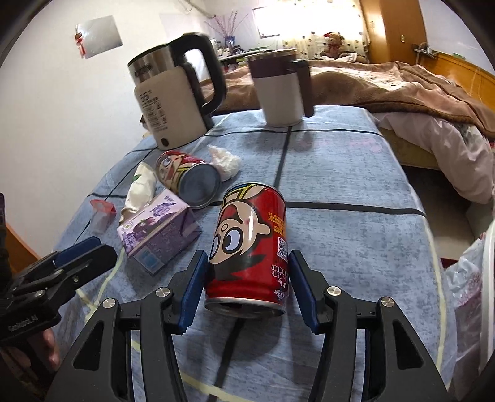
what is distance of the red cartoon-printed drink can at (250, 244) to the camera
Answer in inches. The depth is 4.0 inches.
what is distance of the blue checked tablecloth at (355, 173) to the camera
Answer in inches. The depth is 7.2 inches.
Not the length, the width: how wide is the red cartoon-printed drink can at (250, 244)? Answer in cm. roughly 4.6 centimeters
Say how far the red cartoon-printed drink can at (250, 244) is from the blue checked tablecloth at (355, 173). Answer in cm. About 15.5 centimeters, straight-line.
